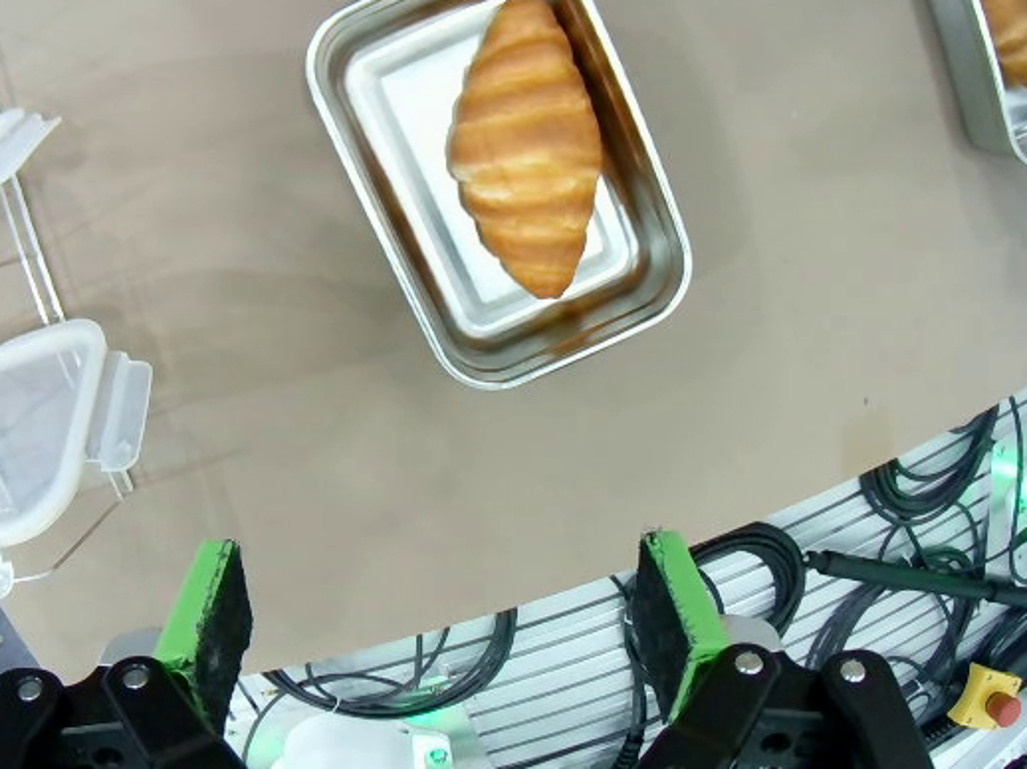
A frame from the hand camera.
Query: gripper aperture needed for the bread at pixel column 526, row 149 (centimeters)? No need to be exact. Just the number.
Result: 7
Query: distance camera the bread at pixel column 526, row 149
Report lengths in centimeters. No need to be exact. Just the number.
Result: 31
